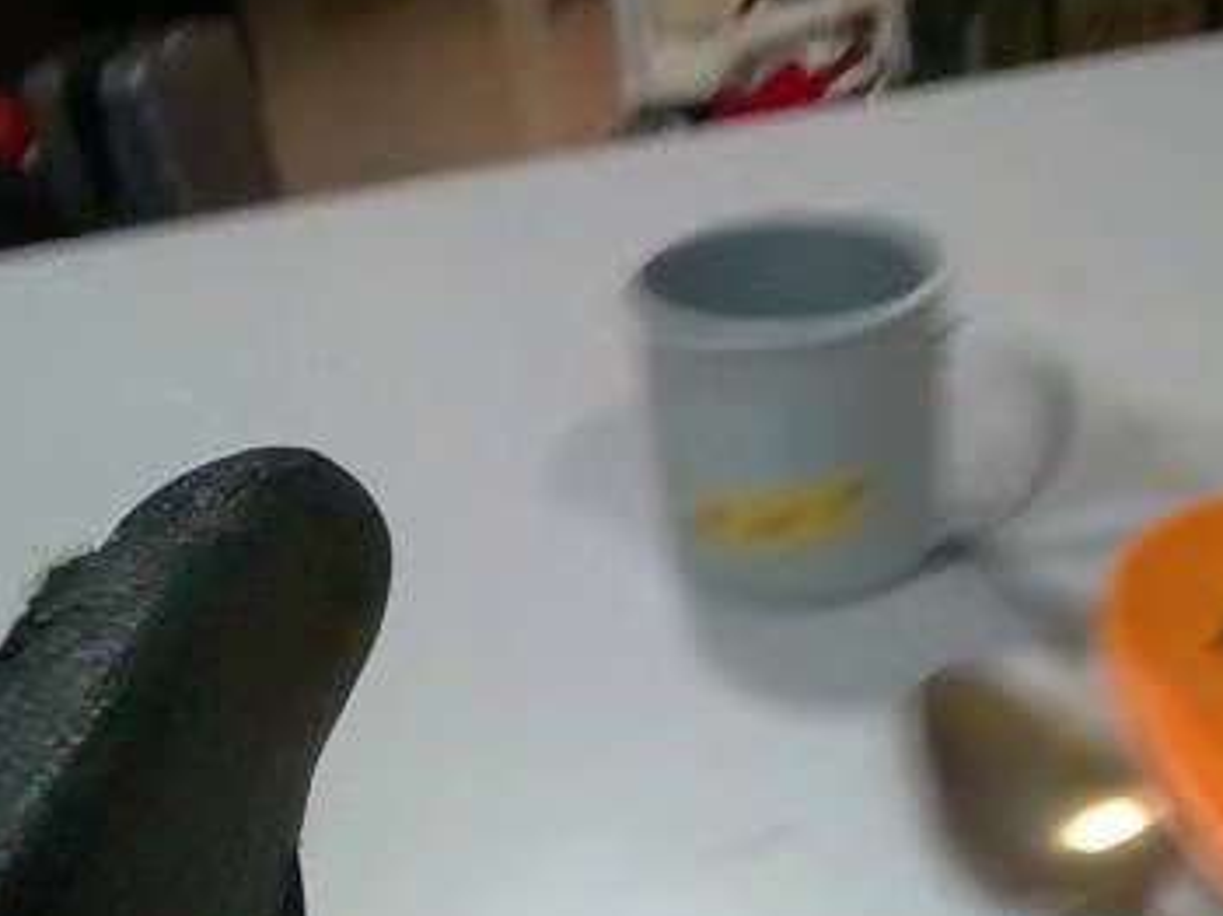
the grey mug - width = 7.4 cm
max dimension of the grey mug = 10.6 cm
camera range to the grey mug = 33.7 cm
